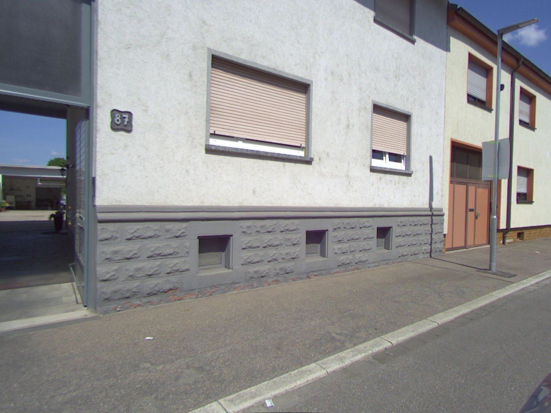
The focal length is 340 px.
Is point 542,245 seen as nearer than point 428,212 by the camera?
No

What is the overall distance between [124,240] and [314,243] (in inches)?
135

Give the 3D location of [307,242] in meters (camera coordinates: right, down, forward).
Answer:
(0.61, 0.65, 6.38)

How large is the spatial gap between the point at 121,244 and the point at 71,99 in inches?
71.0

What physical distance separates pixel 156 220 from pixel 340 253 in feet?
11.8

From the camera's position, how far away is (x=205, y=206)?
503 cm

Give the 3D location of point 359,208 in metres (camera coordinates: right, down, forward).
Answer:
(1.74, 0.03, 7.05)

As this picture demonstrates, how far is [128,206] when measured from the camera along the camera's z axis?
440 cm

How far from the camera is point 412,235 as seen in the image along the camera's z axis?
819 centimetres

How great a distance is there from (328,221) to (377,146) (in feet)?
7.47

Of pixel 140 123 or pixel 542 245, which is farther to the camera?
pixel 542 245

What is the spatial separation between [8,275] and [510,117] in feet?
47.6

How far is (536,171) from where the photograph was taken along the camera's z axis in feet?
43.8

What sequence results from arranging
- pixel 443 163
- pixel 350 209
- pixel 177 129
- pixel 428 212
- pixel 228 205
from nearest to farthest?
pixel 177 129
pixel 228 205
pixel 350 209
pixel 428 212
pixel 443 163

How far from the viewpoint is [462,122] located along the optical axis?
9.59m

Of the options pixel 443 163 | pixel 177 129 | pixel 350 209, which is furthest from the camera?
pixel 443 163

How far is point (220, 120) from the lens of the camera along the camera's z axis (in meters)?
5.29

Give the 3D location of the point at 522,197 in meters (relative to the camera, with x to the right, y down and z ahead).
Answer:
(9.77, -0.34, 13.19)

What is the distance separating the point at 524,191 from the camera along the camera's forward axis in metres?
13.7

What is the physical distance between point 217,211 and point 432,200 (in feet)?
20.5

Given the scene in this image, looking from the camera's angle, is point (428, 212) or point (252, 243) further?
point (428, 212)

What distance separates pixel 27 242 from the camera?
30.8 feet

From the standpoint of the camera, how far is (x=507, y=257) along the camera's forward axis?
879cm
